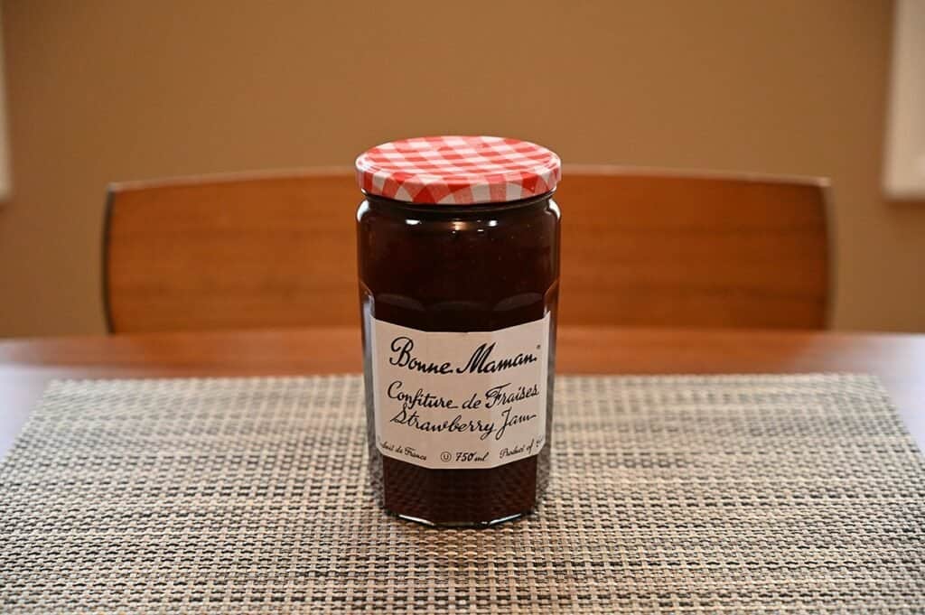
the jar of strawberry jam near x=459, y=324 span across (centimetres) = 8
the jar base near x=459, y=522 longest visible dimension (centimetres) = 7
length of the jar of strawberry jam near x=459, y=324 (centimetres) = 16
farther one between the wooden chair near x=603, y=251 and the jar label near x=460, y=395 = wooden chair
